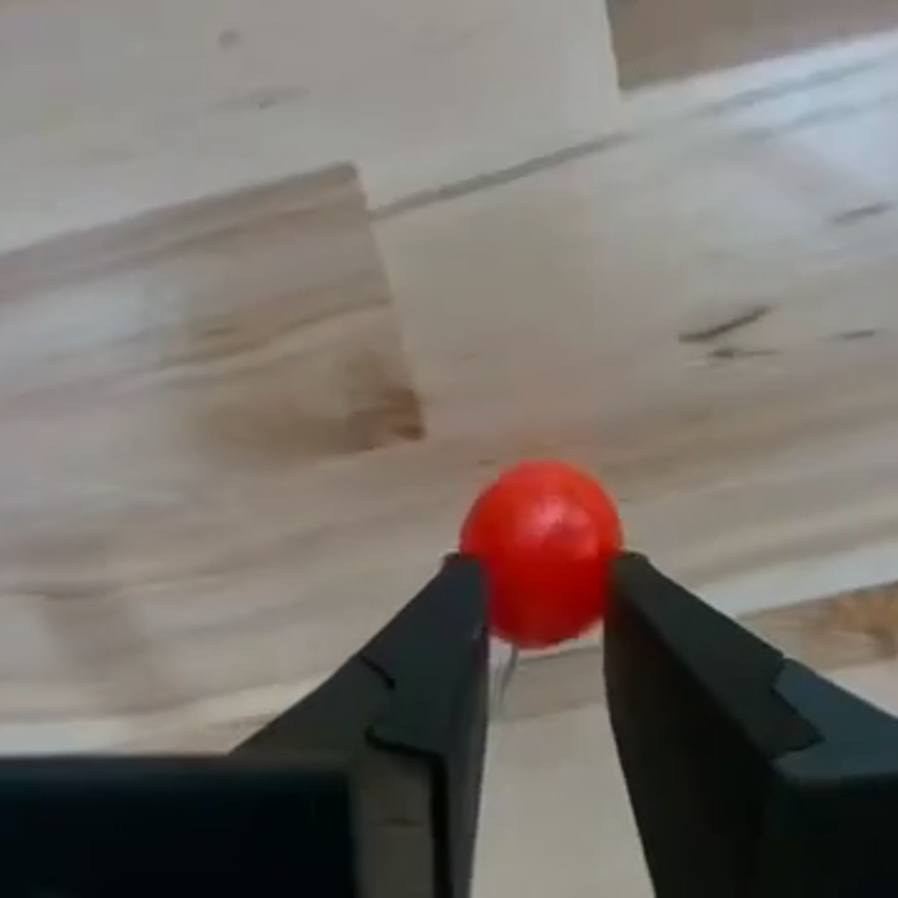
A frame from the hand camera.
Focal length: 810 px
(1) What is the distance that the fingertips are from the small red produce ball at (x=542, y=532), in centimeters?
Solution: 0.9 cm
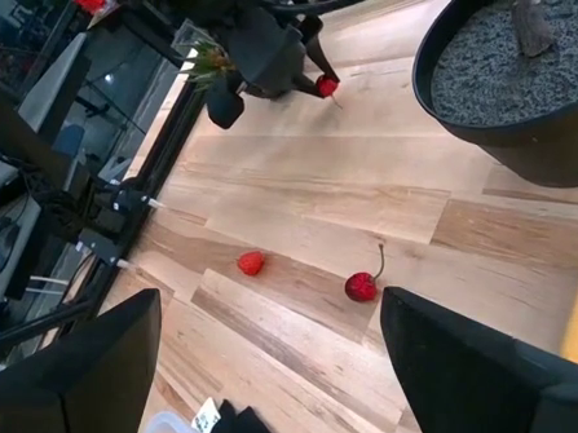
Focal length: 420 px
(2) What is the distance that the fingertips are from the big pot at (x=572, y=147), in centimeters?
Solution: 19.2 cm
